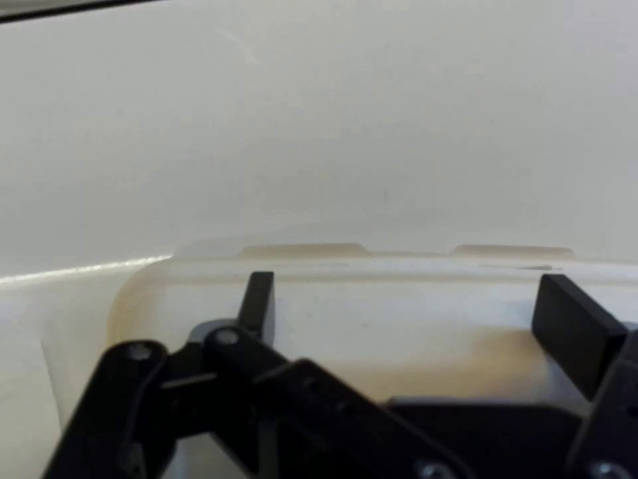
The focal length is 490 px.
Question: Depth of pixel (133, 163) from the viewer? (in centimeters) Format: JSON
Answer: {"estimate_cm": 22.0}

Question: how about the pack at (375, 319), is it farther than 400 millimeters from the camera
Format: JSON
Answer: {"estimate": false}

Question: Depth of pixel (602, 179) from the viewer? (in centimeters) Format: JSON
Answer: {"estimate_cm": 22.5}

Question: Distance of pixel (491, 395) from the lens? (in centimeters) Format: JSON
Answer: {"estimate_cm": 15.3}

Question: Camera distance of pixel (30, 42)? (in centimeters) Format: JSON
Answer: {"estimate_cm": 21.3}

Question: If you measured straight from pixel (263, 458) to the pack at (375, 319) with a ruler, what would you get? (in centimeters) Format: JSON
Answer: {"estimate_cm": 7.4}

